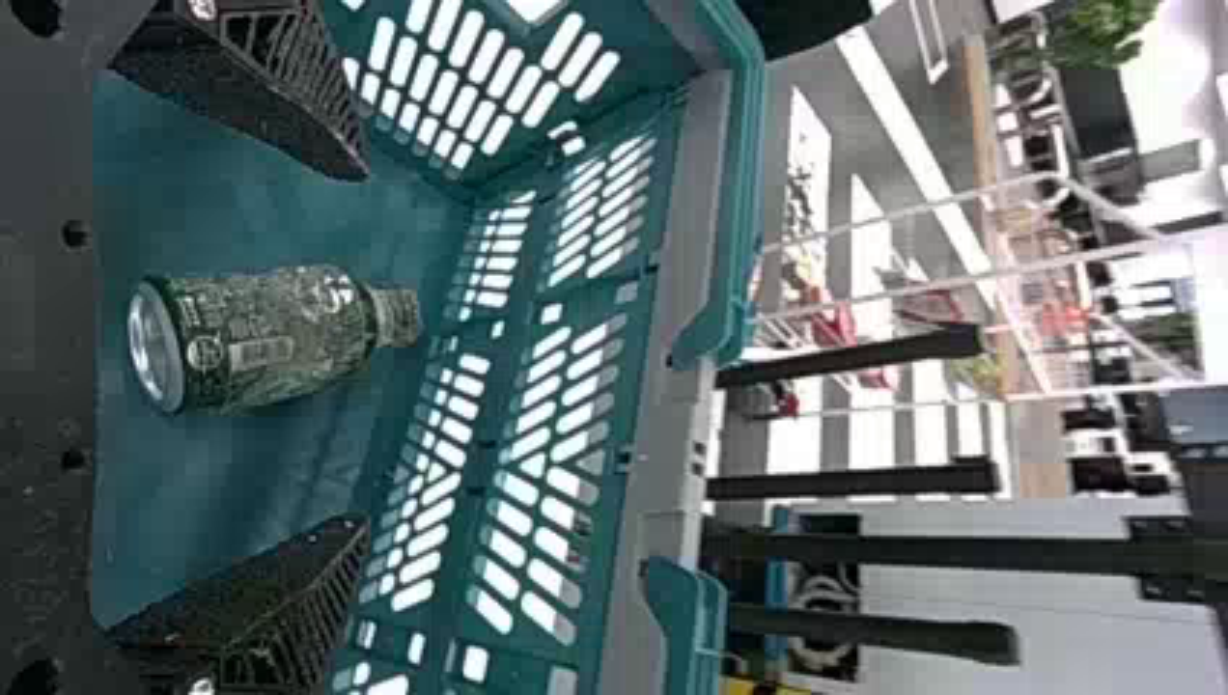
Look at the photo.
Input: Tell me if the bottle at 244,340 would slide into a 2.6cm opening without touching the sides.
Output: no
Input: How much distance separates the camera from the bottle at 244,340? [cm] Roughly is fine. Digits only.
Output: 28
